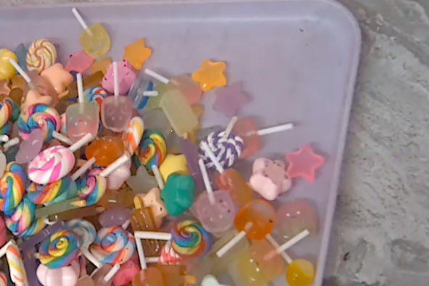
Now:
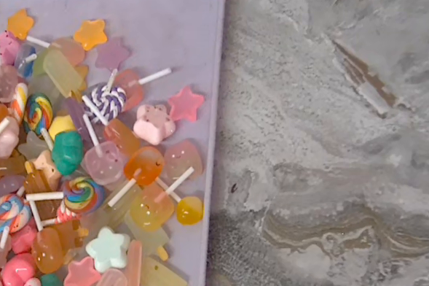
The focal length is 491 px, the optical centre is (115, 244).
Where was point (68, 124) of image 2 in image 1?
[181, 165]
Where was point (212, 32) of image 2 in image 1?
[339, 91]
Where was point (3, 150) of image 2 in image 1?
[114, 183]
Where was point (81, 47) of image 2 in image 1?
[199, 87]
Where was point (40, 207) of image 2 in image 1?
[145, 244]
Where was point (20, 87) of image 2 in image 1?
[137, 121]
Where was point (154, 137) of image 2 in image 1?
[269, 192]
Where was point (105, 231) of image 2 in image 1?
[210, 280]
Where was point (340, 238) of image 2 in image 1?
out of view
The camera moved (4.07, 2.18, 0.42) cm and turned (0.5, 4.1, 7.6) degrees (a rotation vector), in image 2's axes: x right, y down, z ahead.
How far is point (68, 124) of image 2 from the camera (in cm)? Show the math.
In image 1: (181, 165)
Lens distortion: small, but non-square pixels can throw off triangulation
Depth: about 29.8 cm
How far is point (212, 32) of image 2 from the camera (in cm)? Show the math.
In image 1: (339, 91)
Lens distortion: small, but non-square pixels can throw off triangulation
Depth: about 29.4 cm
